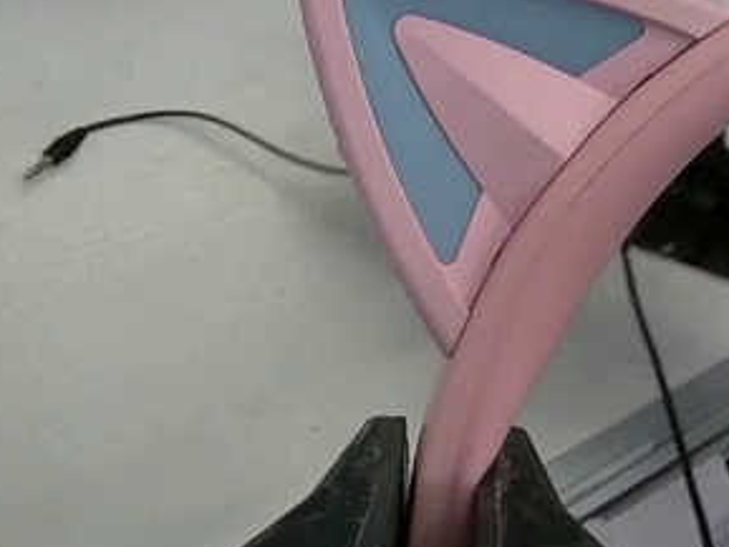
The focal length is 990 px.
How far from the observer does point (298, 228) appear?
48.4cm

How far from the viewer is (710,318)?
572 mm

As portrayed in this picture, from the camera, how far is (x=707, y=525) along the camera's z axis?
543 millimetres

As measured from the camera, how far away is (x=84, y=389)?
436 mm

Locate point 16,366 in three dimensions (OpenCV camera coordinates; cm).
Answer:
(-14.2, 3.9, 42.7)

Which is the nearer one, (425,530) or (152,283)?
(425,530)

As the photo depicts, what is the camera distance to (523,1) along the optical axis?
0.120 meters

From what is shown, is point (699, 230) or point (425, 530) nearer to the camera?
point (425, 530)

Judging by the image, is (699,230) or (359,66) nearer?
(359,66)

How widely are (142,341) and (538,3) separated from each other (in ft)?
1.161

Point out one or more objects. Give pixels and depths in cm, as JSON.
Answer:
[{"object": "pink headband", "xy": [710, 97], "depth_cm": 11.5}]

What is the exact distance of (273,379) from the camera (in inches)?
18.40

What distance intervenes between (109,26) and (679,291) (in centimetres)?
33.6

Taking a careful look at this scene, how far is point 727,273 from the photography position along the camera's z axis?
16.32 inches

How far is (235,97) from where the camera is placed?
1.589ft

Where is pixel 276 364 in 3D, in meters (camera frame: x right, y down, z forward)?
(-0.040, 0.043, 0.468)

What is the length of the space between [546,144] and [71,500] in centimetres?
35.6
